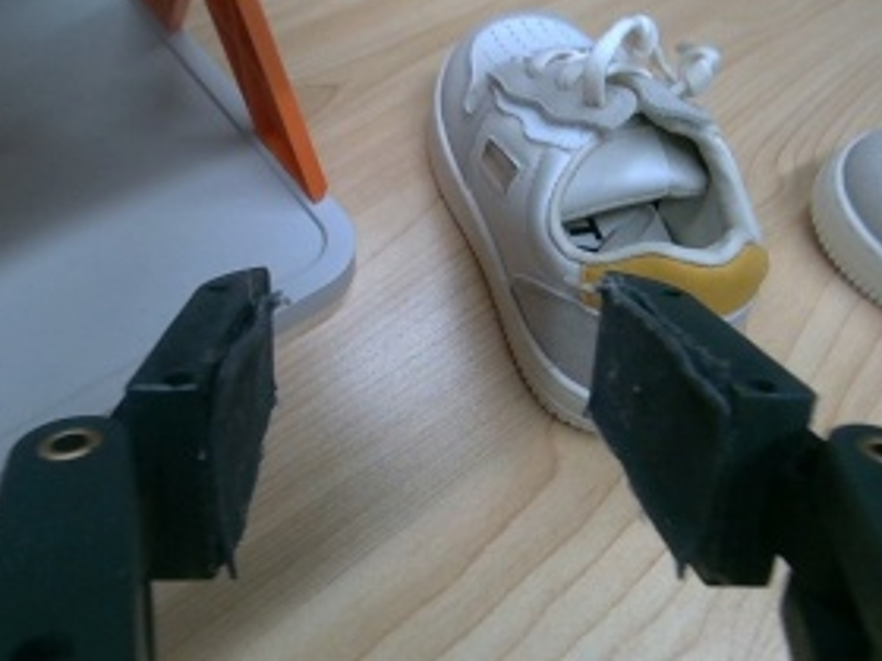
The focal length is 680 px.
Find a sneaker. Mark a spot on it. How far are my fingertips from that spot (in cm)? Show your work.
Where the fingertips would meet: pixel (430, 322), depth ≈ 11.2 cm
Sneaker: pixel (578, 155), depth ≈ 18.2 cm
Ahead = object depth − fingertip depth = 18.2 − 11.2 = 7.0 cm
Right of the fingertips ≈ 4.6 cm
Down from the fingertips ≈ -4.0 cm
Total distance = √(ahead² + right² + down²) = √(7.0² + 4.6² + (-4.0)²) = 9.3 cm
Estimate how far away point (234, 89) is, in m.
0.26
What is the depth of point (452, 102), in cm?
23.8
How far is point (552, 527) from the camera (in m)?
0.19
